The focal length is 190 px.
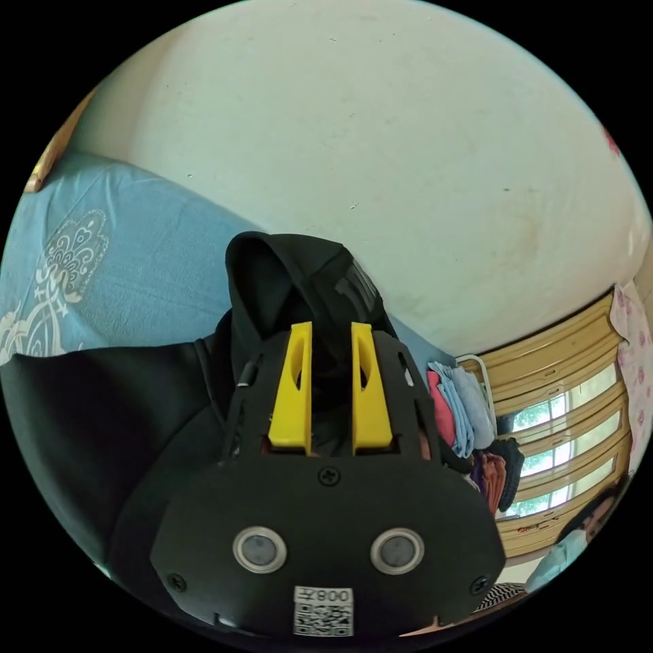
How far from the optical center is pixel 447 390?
52.8 cm

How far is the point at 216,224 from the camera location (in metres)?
0.223

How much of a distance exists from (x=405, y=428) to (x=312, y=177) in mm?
293

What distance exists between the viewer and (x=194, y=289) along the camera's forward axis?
19.3 centimetres

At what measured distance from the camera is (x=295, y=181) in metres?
0.211

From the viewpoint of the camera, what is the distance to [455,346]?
84.1 centimetres

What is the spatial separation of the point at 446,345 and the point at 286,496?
37.66 inches

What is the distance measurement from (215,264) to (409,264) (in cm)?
35.4

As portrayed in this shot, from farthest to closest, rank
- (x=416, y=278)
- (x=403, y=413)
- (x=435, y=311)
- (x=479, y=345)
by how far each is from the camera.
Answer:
(x=479, y=345)
(x=435, y=311)
(x=416, y=278)
(x=403, y=413)

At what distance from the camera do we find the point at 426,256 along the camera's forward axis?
340 millimetres

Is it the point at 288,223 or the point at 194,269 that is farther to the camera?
the point at 288,223

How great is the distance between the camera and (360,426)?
6.6cm

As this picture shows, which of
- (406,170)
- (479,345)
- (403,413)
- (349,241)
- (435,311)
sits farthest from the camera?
(479,345)

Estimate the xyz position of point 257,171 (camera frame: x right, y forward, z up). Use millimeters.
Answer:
(-97, 190, 219)

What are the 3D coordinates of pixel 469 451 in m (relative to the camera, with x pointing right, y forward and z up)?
(0.424, 0.414, -0.353)

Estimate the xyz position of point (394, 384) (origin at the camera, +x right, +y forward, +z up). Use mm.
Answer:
(30, 81, -23)

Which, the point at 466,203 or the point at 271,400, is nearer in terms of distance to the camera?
the point at 271,400

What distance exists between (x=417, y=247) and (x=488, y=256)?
0.636 ft

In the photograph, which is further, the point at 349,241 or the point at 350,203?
the point at 349,241

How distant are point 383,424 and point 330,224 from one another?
30.2 centimetres

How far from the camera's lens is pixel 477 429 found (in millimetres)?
432

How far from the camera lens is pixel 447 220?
26.1 cm

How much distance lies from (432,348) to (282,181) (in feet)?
2.556
